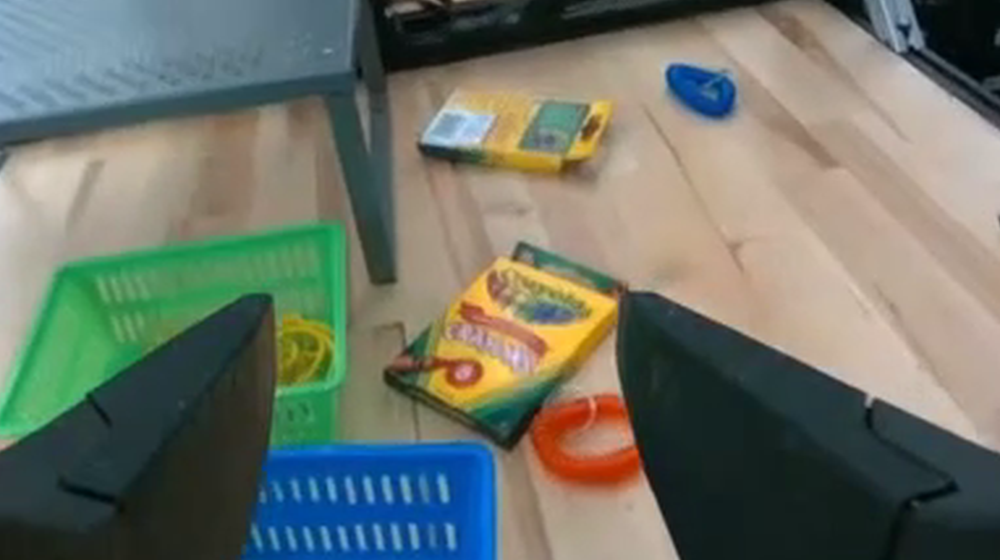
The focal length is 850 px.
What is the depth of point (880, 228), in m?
0.441
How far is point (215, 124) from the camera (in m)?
0.657
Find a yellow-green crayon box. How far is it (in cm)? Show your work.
Location: (509, 129)
Endpoints: (429, 124), (598, 138)
Size in pixels = √((598 − 429)² + (138 − 124)²) = 170 px
Physical size ≈ 11.3 cm
Depth = focal length × physical size / size in pixels = 850 × 11.3 / 170 = 56.5 cm
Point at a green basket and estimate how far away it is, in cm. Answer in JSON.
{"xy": [124, 299], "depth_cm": 44.7}
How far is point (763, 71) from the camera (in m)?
0.588
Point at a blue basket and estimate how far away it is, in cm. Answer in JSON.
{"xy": [370, 550], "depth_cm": 33.2}
